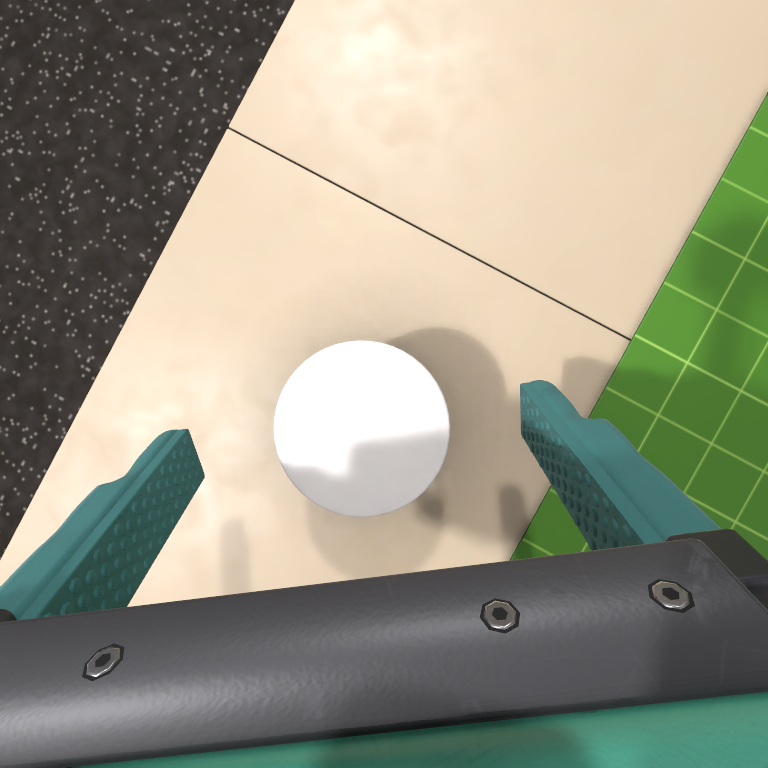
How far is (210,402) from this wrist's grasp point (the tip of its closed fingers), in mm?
86

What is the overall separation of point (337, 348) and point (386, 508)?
5.6cm

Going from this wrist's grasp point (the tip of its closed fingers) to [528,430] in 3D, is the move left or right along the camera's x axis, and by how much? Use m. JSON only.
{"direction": "right", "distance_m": 0.056}

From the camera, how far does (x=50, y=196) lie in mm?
1150

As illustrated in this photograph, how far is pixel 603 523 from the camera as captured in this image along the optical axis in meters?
0.093

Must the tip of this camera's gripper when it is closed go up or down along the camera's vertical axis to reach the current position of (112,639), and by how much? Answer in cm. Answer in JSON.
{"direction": "down", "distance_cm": 1.8}

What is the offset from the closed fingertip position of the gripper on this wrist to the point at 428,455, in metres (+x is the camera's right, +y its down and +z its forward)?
(0.024, 0.008, -0.003)

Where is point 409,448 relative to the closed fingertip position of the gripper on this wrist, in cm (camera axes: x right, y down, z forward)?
(1.8, 0.6, -0.3)

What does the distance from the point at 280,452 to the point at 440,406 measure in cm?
5.6

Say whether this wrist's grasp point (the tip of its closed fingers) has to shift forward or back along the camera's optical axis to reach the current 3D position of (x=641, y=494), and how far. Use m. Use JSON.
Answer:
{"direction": "back", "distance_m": 0.063}

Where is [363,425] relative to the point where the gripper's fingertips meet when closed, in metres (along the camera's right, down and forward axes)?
(0.002, -0.002, -0.002)

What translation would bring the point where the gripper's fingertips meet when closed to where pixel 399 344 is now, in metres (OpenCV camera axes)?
(0.016, -0.034, 0.047)

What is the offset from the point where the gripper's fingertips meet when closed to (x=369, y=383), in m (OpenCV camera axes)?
(0.004, -0.016, -0.002)

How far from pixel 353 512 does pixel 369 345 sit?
56 millimetres

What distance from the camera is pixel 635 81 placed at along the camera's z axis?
195mm

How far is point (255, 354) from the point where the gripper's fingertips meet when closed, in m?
0.076

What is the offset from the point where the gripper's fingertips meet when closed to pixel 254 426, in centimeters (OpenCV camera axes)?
(-4.9, 0.3, 5.0)

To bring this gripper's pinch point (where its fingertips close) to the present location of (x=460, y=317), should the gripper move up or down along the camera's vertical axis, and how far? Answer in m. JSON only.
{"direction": "up", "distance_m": 0.046}

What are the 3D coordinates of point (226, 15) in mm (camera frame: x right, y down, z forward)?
(-401, -939, 1132)

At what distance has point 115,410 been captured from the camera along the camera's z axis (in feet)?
0.668
